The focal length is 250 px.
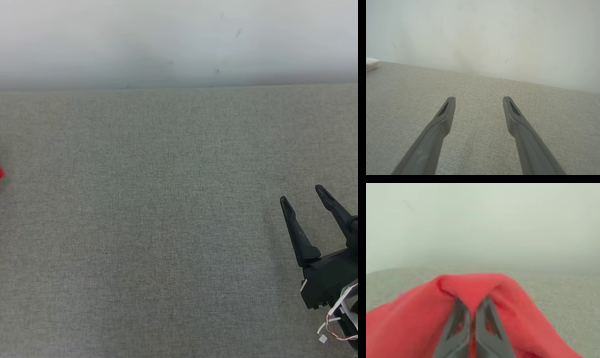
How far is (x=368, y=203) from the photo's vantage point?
41.3cm

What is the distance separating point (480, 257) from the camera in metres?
0.496

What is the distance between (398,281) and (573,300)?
0.244 m

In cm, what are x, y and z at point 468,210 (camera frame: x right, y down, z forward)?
(-2.6, -10.2, 42.2)

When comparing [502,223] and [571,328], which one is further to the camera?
[502,223]

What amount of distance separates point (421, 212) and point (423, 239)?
6.0 cm

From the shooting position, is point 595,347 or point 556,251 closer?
point 595,347

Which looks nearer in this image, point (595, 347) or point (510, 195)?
point (595, 347)

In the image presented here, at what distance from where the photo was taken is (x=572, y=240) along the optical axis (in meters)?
0.467

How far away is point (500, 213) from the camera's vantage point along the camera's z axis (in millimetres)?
426

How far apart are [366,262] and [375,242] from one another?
2.55 inches

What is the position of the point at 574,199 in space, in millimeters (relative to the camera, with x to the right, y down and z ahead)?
(146, -113, 409)

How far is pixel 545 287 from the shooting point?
348mm

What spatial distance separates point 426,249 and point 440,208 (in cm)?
9.9

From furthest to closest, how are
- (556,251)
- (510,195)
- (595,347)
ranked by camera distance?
(556,251)
(510,195)
(595,347)

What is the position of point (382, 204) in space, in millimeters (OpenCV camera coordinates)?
(-172, -112, 415)

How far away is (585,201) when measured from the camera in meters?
0.410

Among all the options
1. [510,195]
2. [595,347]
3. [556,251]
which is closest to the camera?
[595,347]

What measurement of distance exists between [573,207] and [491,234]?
14.4 cm

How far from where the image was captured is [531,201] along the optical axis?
41.1 centimetres

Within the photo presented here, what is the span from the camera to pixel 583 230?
450 millimetres

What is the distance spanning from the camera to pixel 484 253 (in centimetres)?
48.9

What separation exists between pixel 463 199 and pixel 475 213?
0.106 ft
